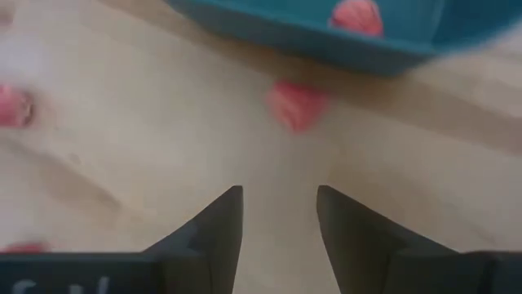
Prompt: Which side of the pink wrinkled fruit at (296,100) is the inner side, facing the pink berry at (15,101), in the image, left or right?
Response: left

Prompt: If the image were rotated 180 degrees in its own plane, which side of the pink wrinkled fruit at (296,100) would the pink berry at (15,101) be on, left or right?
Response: right

